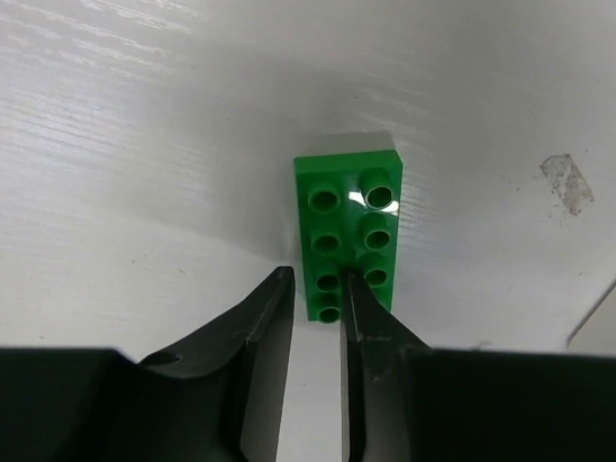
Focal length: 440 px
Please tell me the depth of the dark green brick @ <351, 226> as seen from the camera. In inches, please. 5.4 inches from the camera.
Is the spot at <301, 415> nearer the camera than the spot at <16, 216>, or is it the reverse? Closer: the spot at <16, 216>
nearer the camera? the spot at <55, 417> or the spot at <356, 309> The spot at <55, 417>, I think.
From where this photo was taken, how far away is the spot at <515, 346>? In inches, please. Around 7.8 inches.
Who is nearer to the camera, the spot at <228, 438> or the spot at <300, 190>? The spot at <228, 438>, it seems.
